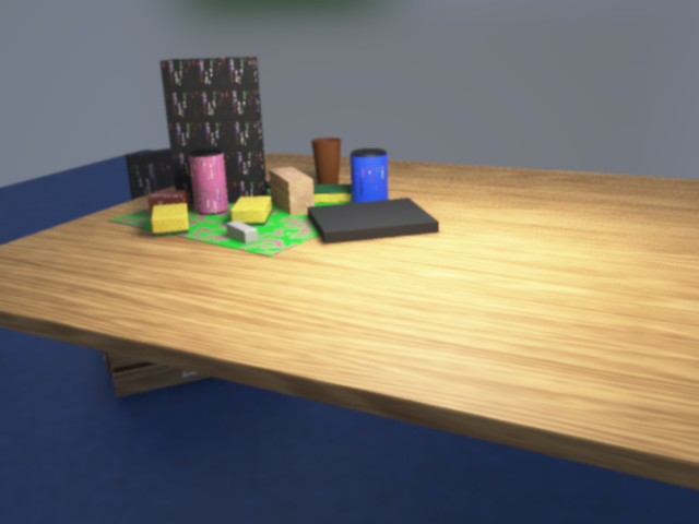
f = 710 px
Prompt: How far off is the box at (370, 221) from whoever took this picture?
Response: 1.25m.

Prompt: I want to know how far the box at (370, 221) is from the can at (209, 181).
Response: 0.35m.

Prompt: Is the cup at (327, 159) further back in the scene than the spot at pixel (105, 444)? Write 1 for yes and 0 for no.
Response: 0

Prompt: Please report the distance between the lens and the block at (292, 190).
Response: 1.36m.

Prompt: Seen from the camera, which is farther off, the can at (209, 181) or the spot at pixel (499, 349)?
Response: The can at (209, 181).

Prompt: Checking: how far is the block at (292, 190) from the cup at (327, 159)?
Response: 0.22m.

